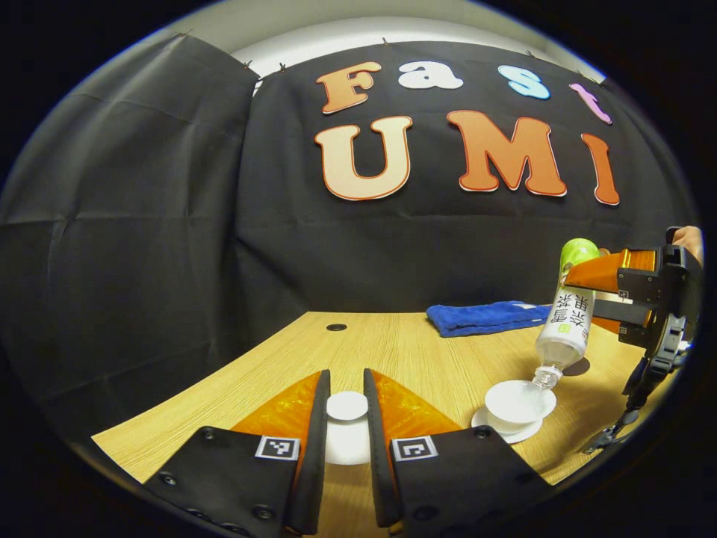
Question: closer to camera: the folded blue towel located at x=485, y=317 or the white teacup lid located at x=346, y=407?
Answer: the white teacup lid

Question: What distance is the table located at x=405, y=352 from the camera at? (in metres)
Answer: approximately 0.514 m

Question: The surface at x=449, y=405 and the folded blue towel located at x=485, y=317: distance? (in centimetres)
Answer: approximately 39.0 cm

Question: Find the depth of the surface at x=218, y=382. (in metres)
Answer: approximately 0.330 m

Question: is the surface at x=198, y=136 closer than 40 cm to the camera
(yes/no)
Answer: no

